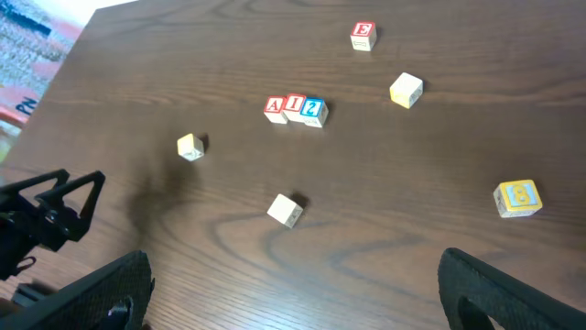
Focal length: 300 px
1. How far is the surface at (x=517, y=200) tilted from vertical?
Approximately 85°.
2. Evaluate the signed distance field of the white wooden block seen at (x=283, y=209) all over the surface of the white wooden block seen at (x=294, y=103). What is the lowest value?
Approximately 12.4 centimeters.
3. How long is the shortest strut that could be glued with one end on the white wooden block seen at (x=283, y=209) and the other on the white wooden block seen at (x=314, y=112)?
Approximately 11.8 centimeters.
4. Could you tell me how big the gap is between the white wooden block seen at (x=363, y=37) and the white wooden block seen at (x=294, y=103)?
Approximately 11.8 centimeters.
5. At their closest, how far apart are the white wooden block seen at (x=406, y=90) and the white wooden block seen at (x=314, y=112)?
Approximately 9.0 centimeters.
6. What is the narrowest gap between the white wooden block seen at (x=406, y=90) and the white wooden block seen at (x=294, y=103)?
Approximately 12.1 centimeters.
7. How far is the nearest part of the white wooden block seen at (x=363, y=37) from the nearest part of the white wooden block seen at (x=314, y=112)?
Approximately 11.5 centimeters.
